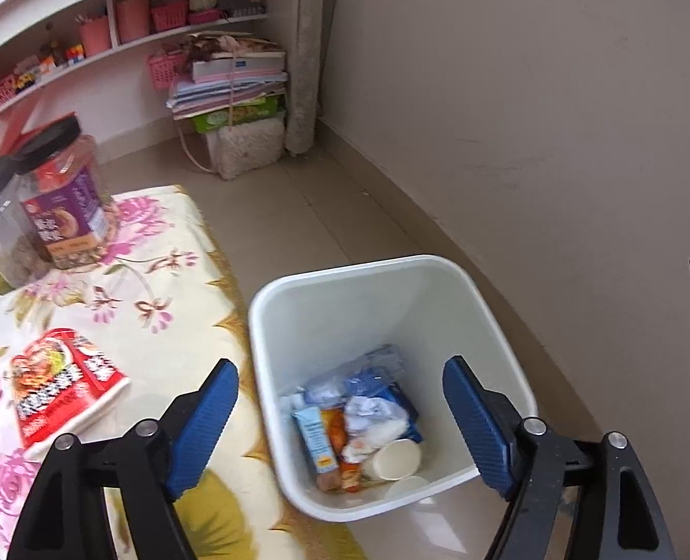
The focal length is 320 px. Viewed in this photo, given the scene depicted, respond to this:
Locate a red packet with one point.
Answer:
(63, 384)

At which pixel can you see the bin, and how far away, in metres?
(389, 301), 0.368 metres

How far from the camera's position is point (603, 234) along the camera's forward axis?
1.063 ft

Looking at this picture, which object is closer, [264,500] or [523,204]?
[264,500]

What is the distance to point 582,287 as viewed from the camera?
1.243ft

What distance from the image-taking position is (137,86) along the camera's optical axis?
2.595ft

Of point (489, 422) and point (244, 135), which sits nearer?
point (489, 422)

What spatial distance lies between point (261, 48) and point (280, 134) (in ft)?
0.855

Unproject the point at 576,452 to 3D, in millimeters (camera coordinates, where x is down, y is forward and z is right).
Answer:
(46, 59, 62)

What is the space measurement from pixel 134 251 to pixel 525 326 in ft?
1.991

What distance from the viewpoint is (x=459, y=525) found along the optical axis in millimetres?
359

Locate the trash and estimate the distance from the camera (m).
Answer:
[358,425], 0.380 m

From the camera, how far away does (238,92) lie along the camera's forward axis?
2.233 ft

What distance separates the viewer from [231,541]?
15.5 cm

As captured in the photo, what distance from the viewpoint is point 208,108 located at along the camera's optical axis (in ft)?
2.208

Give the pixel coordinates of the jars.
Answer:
(53, 198)

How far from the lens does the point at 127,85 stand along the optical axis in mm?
766

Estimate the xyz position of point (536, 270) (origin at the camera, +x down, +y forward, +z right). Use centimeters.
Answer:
(-1.5, 45.4, 31.3)

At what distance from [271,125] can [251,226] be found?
0.306 m

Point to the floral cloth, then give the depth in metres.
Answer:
[151, 301], 0.274 metres

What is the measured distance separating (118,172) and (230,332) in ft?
3.330

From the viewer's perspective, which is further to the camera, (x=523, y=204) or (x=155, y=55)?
(x=155, y=55)
